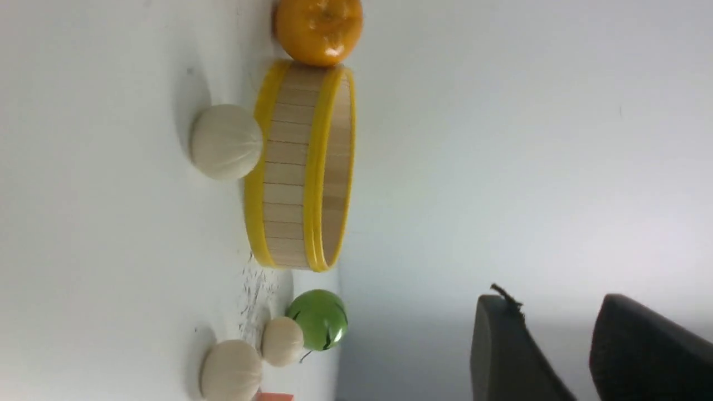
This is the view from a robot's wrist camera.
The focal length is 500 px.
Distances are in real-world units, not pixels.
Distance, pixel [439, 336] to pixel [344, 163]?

~607 millimeters

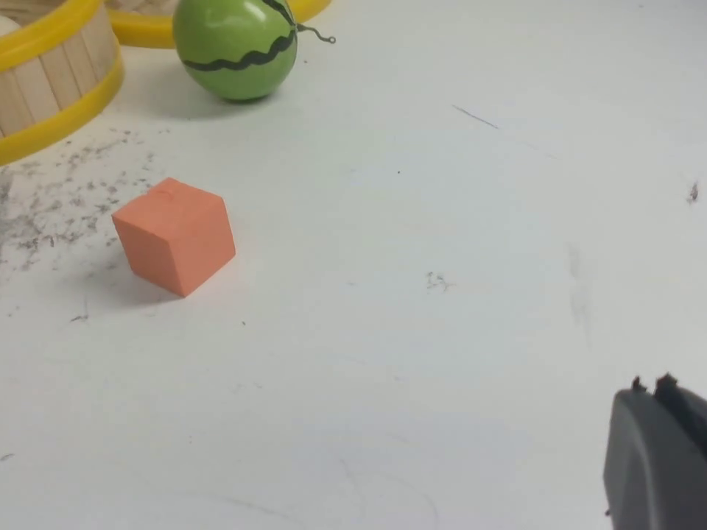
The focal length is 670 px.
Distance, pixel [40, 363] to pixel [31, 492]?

~62 millimeters

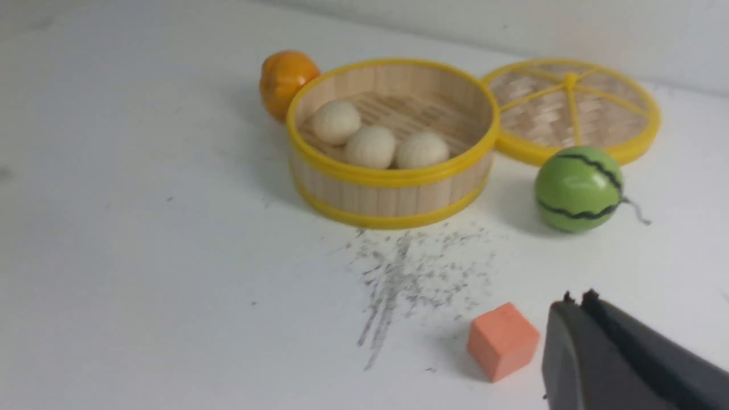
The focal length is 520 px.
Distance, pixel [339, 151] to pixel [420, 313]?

~206 millimeters

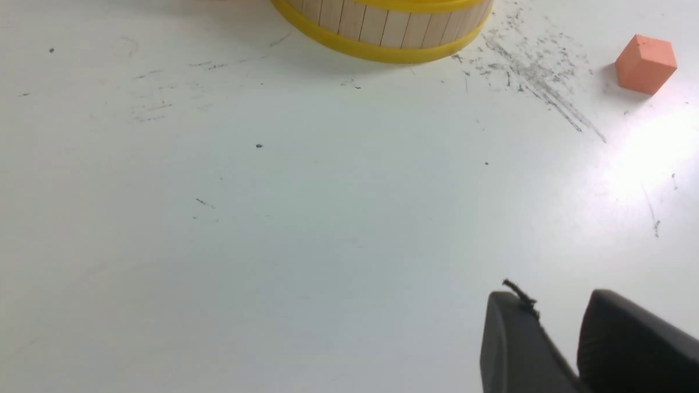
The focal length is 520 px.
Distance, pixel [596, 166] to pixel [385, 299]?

~221 millimeters

